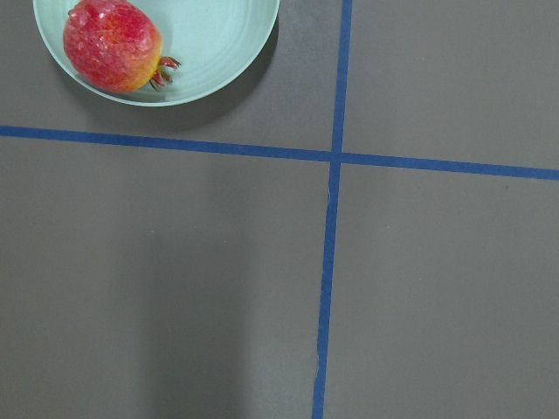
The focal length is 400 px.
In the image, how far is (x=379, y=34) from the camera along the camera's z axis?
39.7cm

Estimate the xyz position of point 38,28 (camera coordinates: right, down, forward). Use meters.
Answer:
(-0.217, -0.162, 0.362)

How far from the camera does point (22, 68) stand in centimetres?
39.3

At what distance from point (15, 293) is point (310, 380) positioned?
290 millimetres

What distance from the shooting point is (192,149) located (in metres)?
0.389

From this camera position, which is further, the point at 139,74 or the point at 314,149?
the point at 314,149

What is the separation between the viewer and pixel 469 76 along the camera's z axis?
394mm

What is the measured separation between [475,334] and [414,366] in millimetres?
65

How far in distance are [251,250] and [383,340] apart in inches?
5.88

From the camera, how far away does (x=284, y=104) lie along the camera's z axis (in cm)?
39.2

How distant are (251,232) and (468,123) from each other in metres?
0.236

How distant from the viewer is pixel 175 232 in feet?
1.259

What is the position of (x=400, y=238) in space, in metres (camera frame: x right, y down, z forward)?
(0.115, 0.029, 0.384)

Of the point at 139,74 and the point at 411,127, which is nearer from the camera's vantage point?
the point at 139,74

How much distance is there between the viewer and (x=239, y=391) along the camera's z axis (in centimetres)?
37.5

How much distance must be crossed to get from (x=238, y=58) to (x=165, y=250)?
19.2cm

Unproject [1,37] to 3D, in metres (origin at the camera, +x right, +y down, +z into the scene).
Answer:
(-0.275, -0.168, 0.395)

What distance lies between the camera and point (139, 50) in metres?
0.324

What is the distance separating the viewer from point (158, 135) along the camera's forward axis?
390mm

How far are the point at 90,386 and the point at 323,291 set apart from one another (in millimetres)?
235

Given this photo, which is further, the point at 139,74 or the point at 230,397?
the point at 230,397
